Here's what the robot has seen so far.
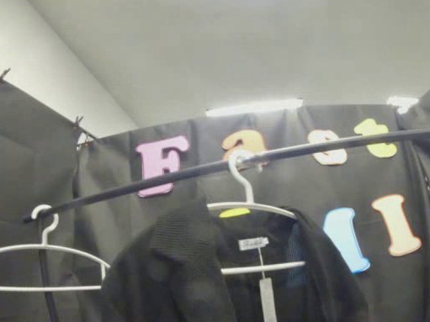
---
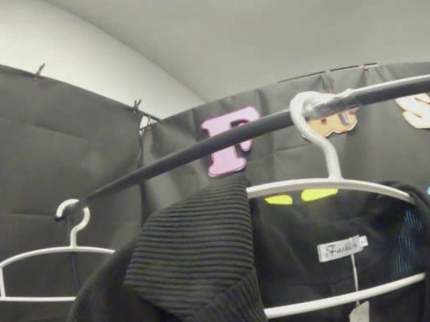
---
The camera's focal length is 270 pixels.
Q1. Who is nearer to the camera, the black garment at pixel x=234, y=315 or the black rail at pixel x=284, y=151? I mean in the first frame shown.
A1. That would be the black garment.

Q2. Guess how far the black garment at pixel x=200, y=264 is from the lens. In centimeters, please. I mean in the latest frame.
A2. It's roughly 12.6 cm from the lens.

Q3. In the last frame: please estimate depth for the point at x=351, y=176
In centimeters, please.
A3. I'd say 92.0 cm.

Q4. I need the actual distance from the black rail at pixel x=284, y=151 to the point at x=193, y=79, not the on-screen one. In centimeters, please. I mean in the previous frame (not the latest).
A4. It's about 281.0 cm.

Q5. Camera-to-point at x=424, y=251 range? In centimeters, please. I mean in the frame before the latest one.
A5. 80.8 cm, roughly.

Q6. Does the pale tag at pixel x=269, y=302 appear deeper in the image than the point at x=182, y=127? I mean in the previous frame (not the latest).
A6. Nope.

